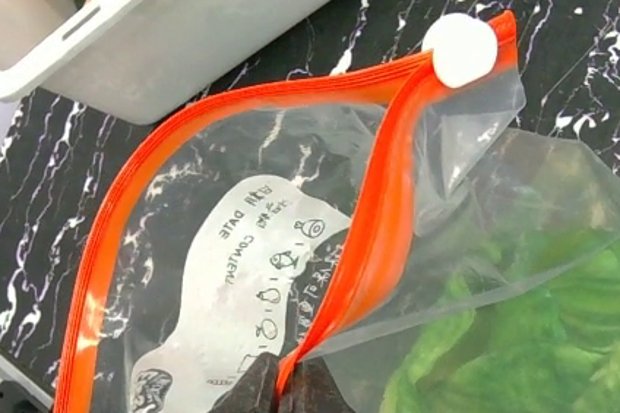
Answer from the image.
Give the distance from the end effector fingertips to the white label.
55 millimeters.
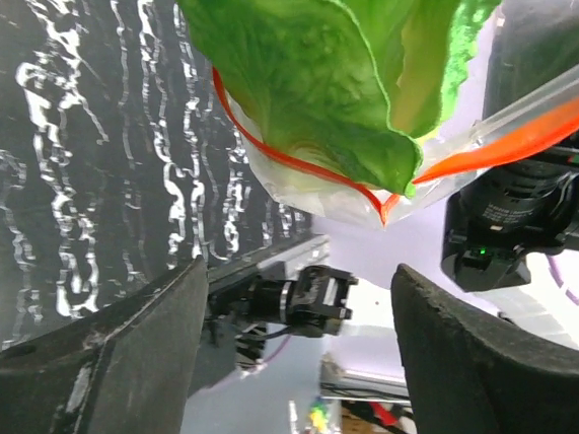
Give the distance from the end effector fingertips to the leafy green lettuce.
72 millimeters.
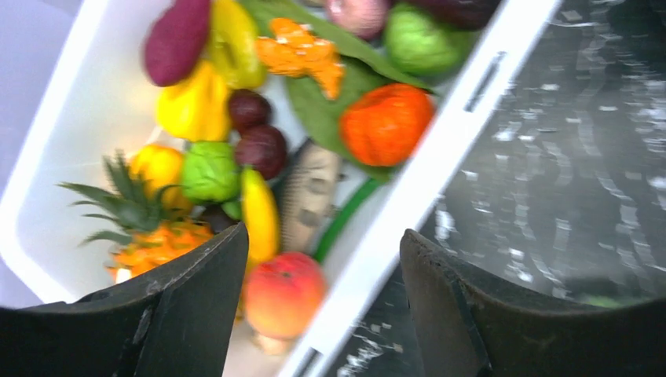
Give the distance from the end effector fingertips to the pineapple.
176 millimeters.
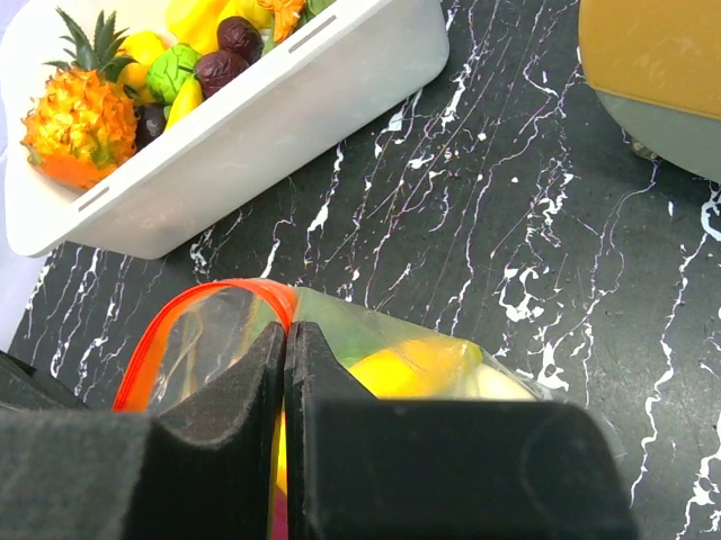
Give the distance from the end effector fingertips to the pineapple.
375 millimeters.
